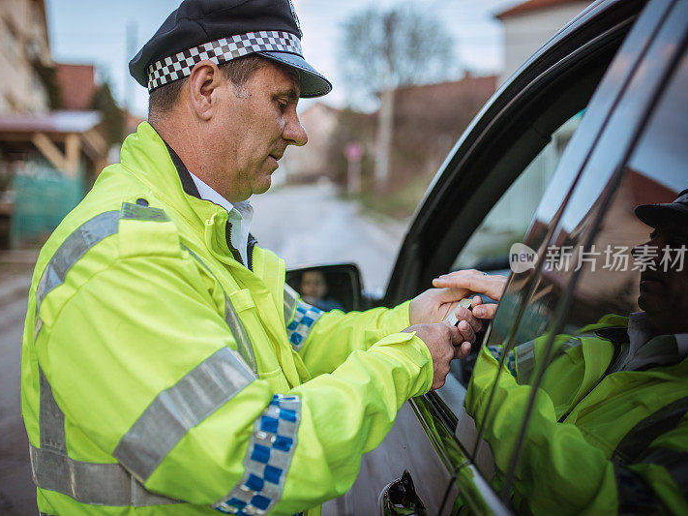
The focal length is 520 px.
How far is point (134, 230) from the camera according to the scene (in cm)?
104

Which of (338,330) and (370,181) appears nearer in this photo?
(338,330)

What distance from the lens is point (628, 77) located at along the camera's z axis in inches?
33.6

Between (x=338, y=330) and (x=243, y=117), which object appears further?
(x=338, y=330)

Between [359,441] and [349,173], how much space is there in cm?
4362

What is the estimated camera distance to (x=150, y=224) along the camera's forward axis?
1059mm

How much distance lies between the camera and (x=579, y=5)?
15835mm

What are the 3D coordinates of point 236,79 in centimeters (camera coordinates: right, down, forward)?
(-29, -49, 143)

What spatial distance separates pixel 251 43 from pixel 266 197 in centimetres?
3606

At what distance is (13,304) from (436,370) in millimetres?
7807

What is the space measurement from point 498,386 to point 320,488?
0.40 metres

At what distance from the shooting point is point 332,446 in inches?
40.5

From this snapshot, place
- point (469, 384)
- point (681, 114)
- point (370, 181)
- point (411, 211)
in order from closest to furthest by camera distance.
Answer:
point (681, 114), point (469, 384), point (411, 211), point (370, 181)

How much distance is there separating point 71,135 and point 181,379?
17.6 m

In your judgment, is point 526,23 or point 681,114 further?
point 526,23

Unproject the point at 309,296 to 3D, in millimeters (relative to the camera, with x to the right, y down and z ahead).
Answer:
(-158, 175, 2367)

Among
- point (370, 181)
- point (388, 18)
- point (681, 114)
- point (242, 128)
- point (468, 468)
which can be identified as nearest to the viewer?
point (681, 114)

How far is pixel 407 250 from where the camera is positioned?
2217 mm

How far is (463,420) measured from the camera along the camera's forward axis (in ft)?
3.93

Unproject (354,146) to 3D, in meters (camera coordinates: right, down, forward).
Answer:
(0.62, -6.60, 31.06)

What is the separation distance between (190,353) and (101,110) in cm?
3648

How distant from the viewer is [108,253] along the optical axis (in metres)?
1.01

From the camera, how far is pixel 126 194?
3.98ft
